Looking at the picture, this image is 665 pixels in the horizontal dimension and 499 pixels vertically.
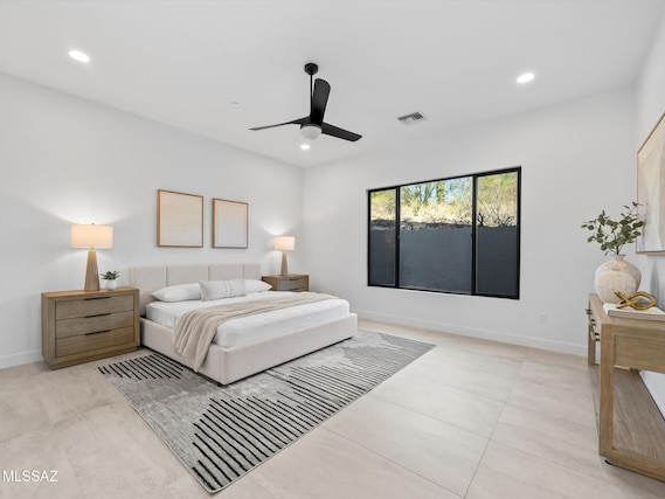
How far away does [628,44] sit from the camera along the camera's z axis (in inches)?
102

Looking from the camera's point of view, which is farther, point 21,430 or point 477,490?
point 21,430

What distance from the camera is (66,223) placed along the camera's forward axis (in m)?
3.44

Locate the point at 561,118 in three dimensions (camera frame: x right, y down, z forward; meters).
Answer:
(2.68, -1.53, 3.60)

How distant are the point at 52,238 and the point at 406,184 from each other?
4.67m

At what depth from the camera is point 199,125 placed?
14.1 feet

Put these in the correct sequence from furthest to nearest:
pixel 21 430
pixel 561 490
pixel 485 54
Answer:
pixel 485 54, pixel 21 430, pixel 561 490

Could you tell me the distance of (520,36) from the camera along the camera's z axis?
2491 millimetres

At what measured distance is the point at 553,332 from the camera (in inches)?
144

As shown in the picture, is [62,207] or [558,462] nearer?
[558,462]

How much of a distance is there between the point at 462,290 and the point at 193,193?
422 centimetres

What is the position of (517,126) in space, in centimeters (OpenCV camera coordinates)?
(233, -155, 389)

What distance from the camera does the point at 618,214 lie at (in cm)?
330

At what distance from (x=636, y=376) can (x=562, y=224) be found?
1.67 metres

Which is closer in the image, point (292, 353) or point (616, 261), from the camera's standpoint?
point (616, 261)

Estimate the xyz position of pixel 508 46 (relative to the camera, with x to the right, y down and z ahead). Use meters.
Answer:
(1.49, -1.72, 2.60)

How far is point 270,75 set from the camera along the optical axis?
3013 millimetres

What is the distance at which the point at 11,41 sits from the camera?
2.55m

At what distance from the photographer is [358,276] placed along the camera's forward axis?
5.52m

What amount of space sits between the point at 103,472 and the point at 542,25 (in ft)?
13.6

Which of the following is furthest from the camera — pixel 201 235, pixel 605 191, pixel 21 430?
pixel 201 235

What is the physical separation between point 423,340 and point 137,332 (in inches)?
139

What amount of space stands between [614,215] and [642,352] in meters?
2.35
